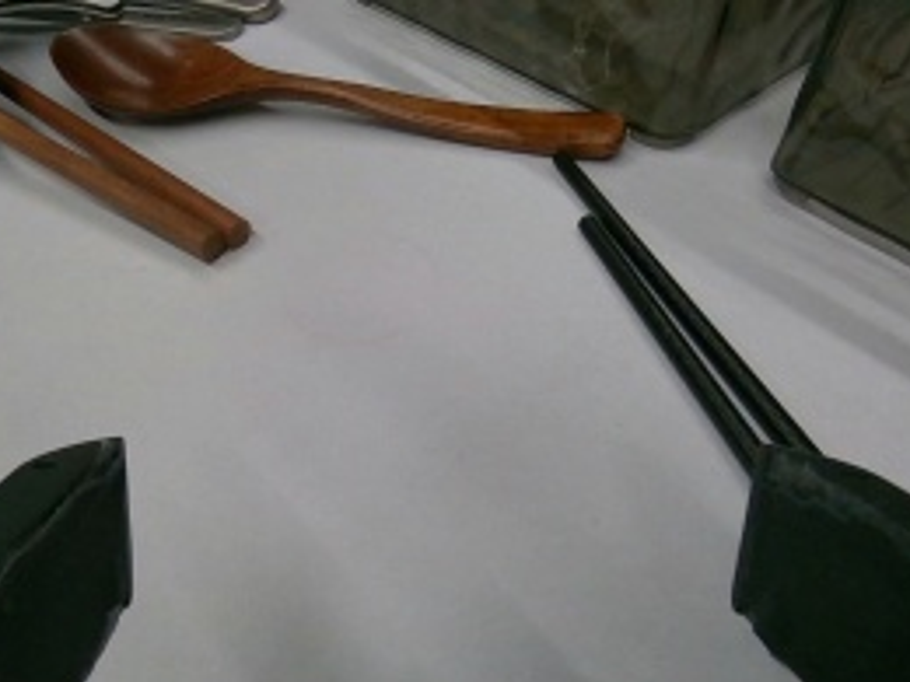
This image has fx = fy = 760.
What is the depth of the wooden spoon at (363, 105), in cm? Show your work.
Physical size ≈ 17.8 cm
Endpoints: (54, 61), (622, 142)
Apparent size = √((622 - 54)² + (142 - 61)²) = 574 px
Depth = focal length · physical size / apparent size = 760 · 17.8 / 574 = 23.6 cm
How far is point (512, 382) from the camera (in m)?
0.17
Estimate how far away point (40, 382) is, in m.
0.18
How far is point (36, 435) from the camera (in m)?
0.17
